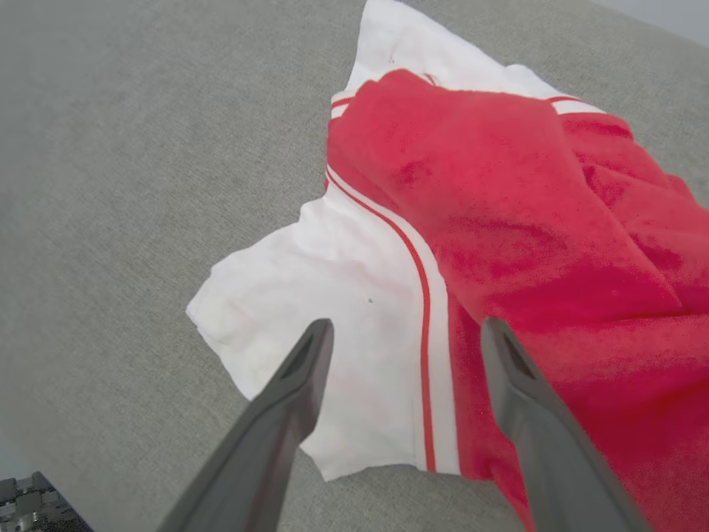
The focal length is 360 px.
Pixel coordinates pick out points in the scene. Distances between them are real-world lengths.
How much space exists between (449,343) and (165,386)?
0.146 meters

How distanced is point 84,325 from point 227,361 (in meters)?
0.095

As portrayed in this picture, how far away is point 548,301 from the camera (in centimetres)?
11.9

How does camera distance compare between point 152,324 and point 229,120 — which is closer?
point 152,324

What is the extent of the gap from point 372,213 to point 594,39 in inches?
8.97

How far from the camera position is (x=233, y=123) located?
0.243m

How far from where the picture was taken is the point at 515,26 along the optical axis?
0.260 meters

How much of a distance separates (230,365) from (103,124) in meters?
0.196

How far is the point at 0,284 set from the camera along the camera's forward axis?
0.243 m

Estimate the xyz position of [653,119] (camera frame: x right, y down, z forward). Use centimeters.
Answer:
(19.0, -9.3, 21.0)

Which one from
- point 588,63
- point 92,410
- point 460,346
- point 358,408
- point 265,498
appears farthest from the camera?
point 588,63

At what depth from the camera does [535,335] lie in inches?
4.75

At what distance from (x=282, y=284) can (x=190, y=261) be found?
0.204 ft

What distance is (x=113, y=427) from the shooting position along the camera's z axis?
0.201 metres

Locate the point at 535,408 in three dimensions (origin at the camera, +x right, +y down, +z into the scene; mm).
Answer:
(38, 30, 73)

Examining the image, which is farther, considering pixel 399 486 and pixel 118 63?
pixel 118 63

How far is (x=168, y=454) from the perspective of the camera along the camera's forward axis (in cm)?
19.0

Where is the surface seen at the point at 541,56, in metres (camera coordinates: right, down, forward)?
(0.131, -0.148, 0.243)

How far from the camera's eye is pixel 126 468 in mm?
193

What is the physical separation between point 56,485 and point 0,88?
11.88 inches

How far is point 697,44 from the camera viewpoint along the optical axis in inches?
9.67

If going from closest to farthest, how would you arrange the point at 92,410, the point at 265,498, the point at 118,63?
1. the point at 265,498
2. the point at 92,410
3. the point at 118,63
